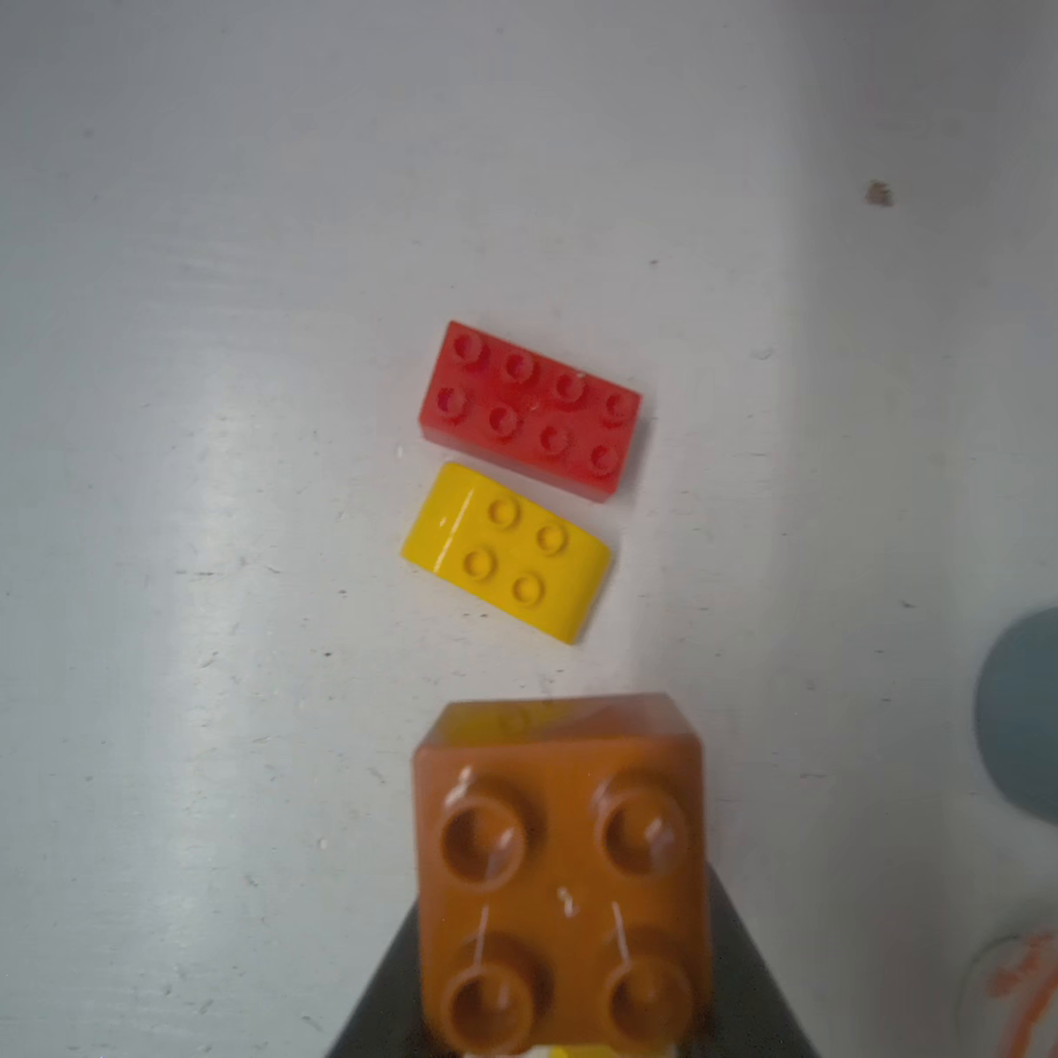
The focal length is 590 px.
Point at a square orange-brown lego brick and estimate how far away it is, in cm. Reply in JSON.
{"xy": [560, 869], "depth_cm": 6.9}
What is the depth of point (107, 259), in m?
0.19
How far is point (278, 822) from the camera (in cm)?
18.4
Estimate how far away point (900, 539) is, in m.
0.22
